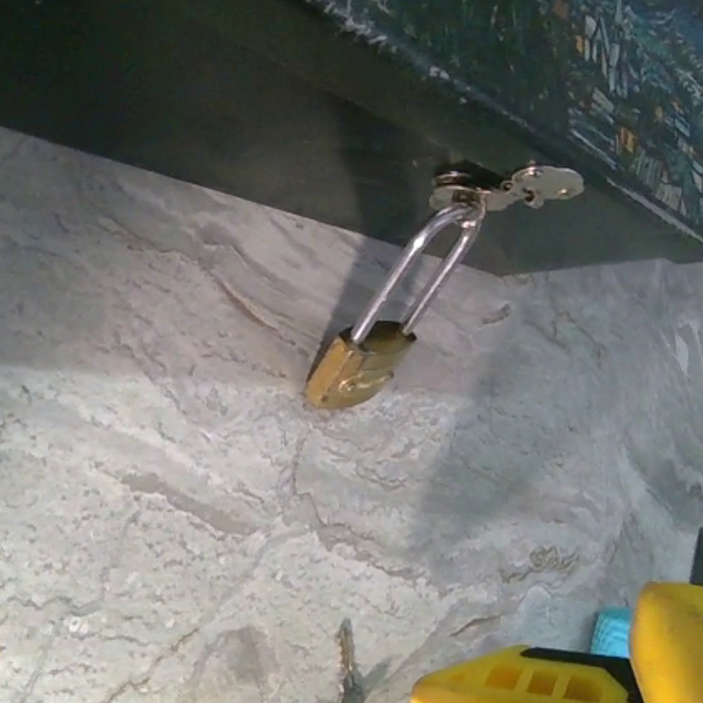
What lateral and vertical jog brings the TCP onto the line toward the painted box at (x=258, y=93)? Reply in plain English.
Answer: That's 1.0 cm to the left and 6.7 cm up.
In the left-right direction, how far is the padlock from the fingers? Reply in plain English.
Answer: Best guess: 1.4 cm to the right.
